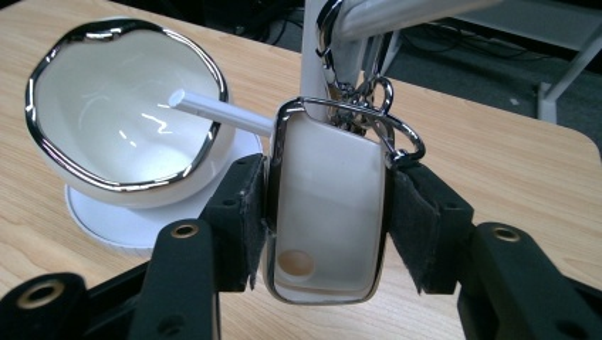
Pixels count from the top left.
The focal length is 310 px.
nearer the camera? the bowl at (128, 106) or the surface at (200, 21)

Should be the bowl at (128, 106).

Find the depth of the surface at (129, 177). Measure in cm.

Estimated at 24.7 centimeters.

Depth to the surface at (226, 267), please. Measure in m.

Approximately 0.076 meters.

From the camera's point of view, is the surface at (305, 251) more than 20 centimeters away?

nope

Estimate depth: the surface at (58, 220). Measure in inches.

About 9.9 inches from the camera.

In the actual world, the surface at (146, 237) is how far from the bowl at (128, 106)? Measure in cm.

approx 10.9 centimeters

